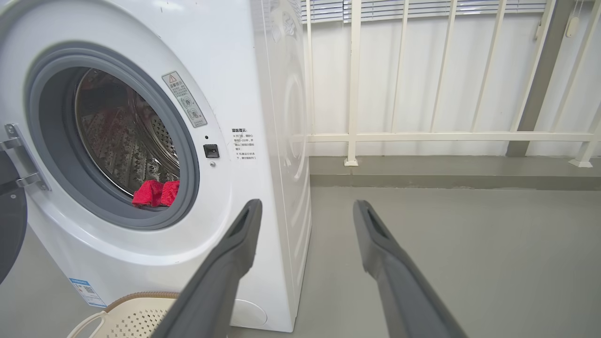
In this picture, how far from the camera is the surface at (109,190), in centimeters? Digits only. 51.0
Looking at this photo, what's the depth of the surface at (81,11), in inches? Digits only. 11.2
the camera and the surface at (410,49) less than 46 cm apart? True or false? false
